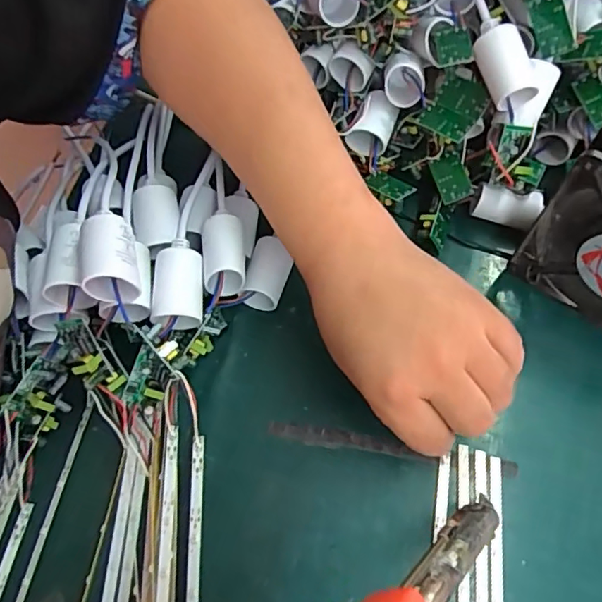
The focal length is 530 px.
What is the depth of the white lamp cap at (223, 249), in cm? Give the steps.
Edges: (221, 212), (225, 297)
Real size ~ 5.2 cm
Size in the image = sqrt((225 - 221)**2 + (297 - 212)**2) = 85 px
Depth = focal length * real size / size in the image = 530 * 5.2 / 85 = 32.4 cm
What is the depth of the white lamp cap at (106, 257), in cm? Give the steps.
Edges: (105, 212), (112, 303)
Real size ~ 4.9 cm
Size in the image = sqrt((112 - 105)**2 + (303 - 212)**2) = 91 px
Depth = focal length * real size / size in the image = 530 * 4.9 / 91 = 28.5 cm
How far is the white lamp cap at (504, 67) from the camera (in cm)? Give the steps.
Edges: (487, 28), (520, 106)
Real size ~ 5.1 cm
Size in the image = sqrt((520 - 487)**2 + (106 - 28)**2) = 85 px
Depth = focal length * real size / size in the image = 530 * 5.1 / 85 = 31.8 cm
